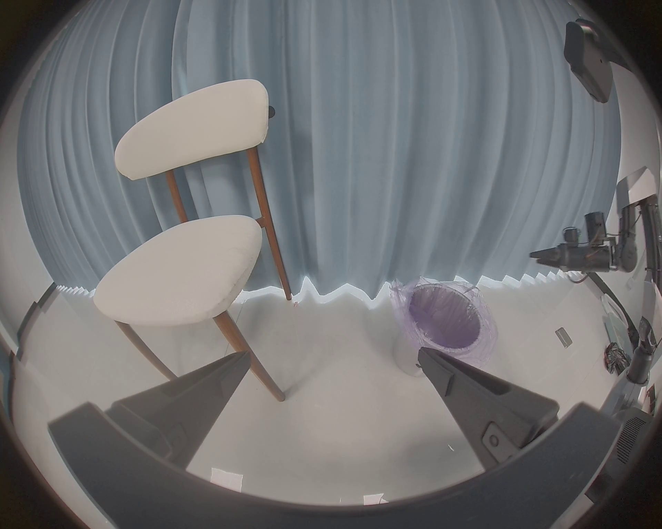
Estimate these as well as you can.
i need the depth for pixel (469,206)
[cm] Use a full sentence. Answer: In this image, the depth of pixel (469,206) is roughly 54.6 cm.
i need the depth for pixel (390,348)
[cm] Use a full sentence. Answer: In this image, the depth of pixel (390,348) is roughly 59.3 cm.
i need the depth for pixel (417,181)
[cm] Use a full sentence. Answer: In this image, the depth of pixel (417,181) is roughly 52.3 cm.
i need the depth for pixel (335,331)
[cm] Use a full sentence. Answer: In this image, the depth of pixel (335,331) is roughly 66.5 cm.
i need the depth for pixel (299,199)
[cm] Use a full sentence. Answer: In this image, the depth of pixel (299,199) is roughly 60.2 cm.
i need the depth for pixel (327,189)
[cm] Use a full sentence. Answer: In this image, the depth of pixel (327,189) is roughly 52.2 cm.
